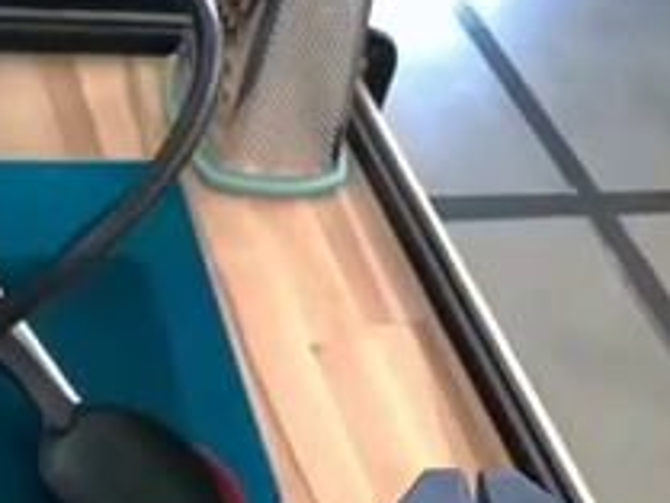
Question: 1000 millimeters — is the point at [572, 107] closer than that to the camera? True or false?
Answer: False.

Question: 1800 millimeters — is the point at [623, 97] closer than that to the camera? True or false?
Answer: False.

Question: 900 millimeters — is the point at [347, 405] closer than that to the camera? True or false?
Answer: True.

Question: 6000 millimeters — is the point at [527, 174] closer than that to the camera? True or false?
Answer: True.

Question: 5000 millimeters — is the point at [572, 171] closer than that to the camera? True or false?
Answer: True.

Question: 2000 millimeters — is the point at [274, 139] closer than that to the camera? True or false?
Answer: True.

